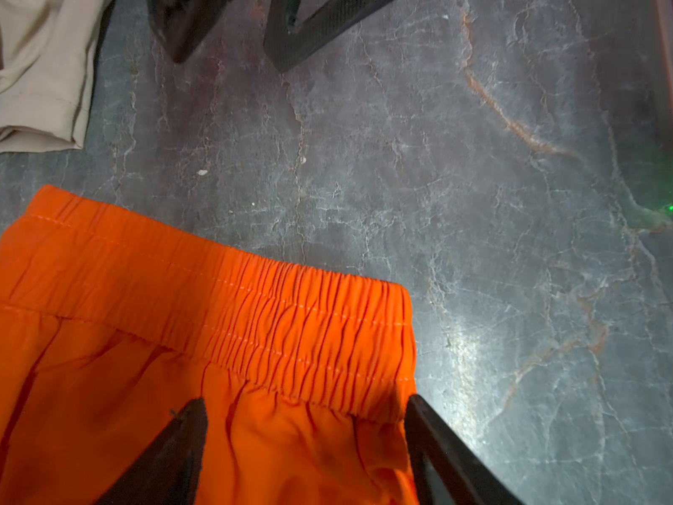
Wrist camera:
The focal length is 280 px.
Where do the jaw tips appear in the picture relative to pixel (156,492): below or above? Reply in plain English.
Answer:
The jaw tips appear above pixel (156,492) in the picture.
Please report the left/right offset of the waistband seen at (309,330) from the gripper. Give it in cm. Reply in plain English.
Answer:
0.3 cm right.
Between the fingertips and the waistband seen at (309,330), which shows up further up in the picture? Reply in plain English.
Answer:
In the picture, the waistband seen at (309,330) appears further up.
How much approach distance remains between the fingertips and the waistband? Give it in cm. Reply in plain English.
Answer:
Around 4.2 cm forward.
